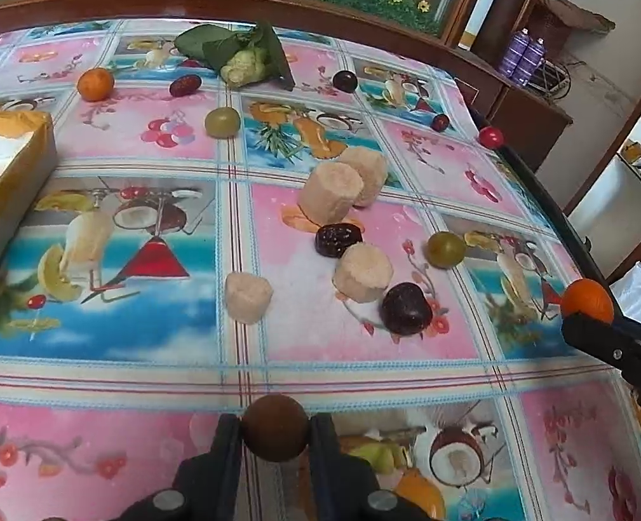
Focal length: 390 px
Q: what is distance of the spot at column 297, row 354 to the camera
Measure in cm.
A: Approx. 17.2 cm.
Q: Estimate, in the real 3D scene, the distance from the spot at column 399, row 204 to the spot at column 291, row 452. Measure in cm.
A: Approx. 21.3 cm.
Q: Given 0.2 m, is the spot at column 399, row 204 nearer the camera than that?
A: No.
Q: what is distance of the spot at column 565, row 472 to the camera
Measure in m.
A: Approx. 0.170 m.
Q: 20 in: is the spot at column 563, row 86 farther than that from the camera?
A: Yes.
